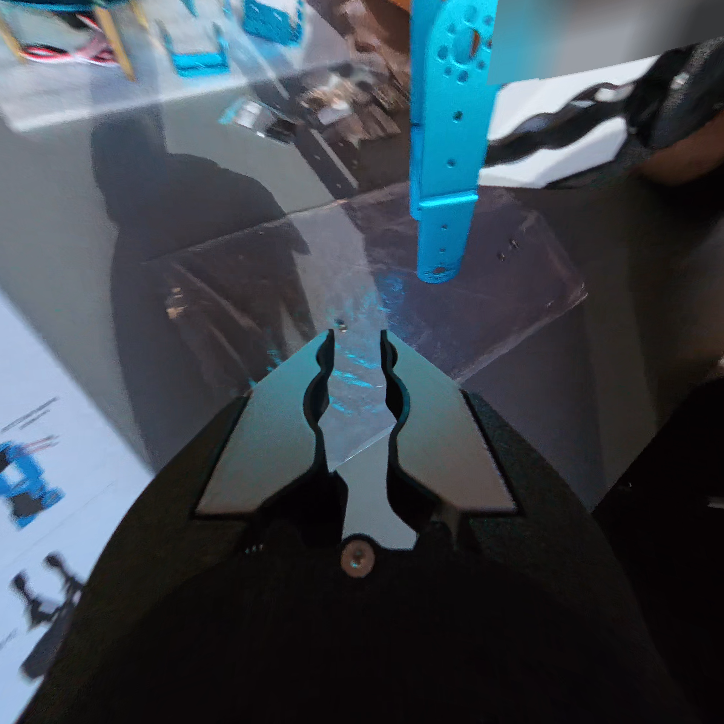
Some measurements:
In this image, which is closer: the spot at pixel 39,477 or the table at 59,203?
Between the table at 59,203 and the spot at pixel 39,477, the nearer to the camera turns out to be the spot at pixel 39,477.

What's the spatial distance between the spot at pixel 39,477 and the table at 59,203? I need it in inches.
The real-world distance between the spot at pixel 39,477 and the table at 59,203 is approximately 6.8 in.

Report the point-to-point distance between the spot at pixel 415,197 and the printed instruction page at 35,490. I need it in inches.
distance from the spot at pixel 415,197 to the printed instruction page at 35,490 is roughly 9.1 in

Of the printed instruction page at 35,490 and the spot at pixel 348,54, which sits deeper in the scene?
Between the printed instruction page at 35,490 and the spot at pixel 348,54, the object deeper in the scene is the spot at pixel 348,54.

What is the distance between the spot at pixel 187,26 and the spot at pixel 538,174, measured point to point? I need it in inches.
From the spot at pixel 187,26 to the spot at pixel 538,174 it is 14.0 in.

